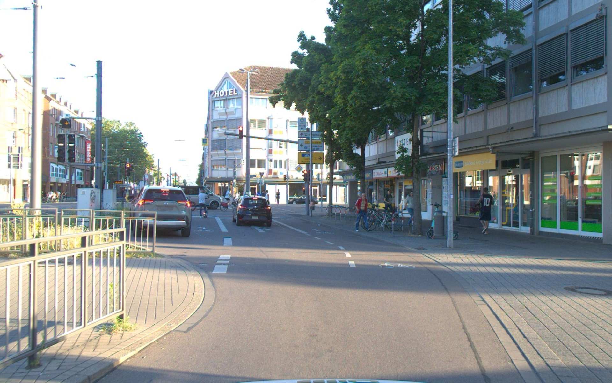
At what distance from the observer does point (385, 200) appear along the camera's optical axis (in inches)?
1212

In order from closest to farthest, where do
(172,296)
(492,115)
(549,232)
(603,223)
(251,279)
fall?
(172,296) < (251,279) < (603,223) < (549,232) < (492,115)

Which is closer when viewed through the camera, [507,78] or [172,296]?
[172,296]

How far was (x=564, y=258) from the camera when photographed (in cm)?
1278

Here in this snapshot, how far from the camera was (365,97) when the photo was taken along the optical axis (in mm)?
16939

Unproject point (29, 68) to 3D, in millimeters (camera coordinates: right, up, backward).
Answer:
(-7194, 2916, -13150)

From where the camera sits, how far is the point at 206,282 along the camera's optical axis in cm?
835

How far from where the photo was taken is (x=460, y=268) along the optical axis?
1074 centimetres

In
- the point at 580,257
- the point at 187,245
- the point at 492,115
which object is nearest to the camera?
the point at 580,257

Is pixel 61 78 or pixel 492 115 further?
pixel 492 115

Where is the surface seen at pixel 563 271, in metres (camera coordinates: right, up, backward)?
(5.09, -1.59, -10.38)

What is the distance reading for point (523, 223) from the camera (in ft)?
76.0

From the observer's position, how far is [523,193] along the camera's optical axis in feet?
75.9

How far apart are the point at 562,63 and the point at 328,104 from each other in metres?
9.67

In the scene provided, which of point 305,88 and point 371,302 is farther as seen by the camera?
point 305,88

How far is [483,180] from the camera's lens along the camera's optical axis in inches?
912

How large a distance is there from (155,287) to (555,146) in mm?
14955

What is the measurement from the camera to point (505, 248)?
1466cm

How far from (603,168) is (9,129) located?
78.0 meters

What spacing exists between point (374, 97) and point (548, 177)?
762cm

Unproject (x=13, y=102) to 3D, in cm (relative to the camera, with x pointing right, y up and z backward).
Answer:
(-4292, 1177, -7416)

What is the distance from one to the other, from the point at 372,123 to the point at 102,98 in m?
11.2

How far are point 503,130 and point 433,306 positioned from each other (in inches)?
650
